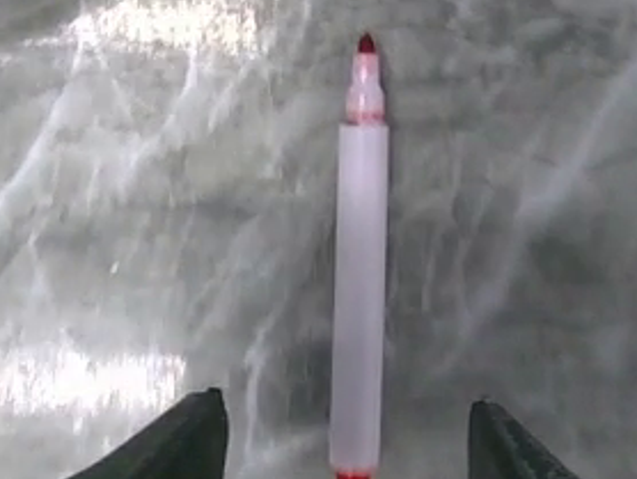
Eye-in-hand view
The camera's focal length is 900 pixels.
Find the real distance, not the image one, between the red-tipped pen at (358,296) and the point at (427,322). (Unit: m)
approx. 0.015 m
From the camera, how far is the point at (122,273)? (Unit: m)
approx. 0.175 m
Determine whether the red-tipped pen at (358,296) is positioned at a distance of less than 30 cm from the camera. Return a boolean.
true
